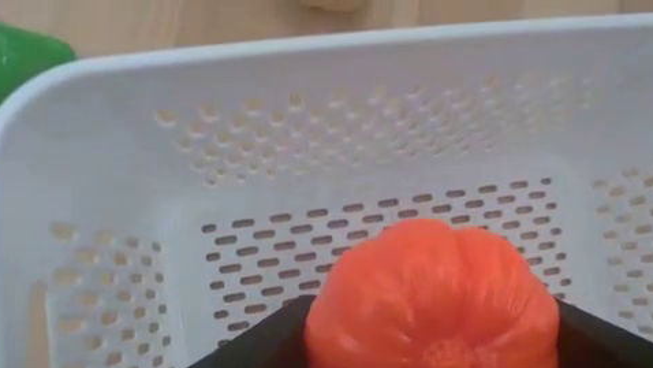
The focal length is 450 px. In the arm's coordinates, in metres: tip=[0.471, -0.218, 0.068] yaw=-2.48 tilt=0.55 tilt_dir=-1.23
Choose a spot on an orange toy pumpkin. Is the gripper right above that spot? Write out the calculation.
Orange toy pumpkin: at (432, 323)
Where the gripper would land: (416, 319)
Error right in the image ≈ -0.004 m
Error up in the image ≈ -0.001 m
Image right, in the arm's axes = (cos(yaw), sin(yaw)) = (cos(-2.48), sin(-2.48)) = (-0.789, -0.614)
Image up, in the arm's axes = (-sin(yaw), cos(yaw)) = (0.614, -0.789)
Move = error right * image right + error up * image up = -0.004 * (-0.789, -0.614) + (-0.001) * (0.614, -0.789) = (0.003, 0.003) m
Target = tip + move = (0.471, -0.218) + (0.003, 0.003) = (0.474, -0.215) m
Length of the move = sqrt(0.003^2 + 0.003^2) = 0.004 m
Lined up (within 0.02 m)? 0.004 < 0.02, so yes
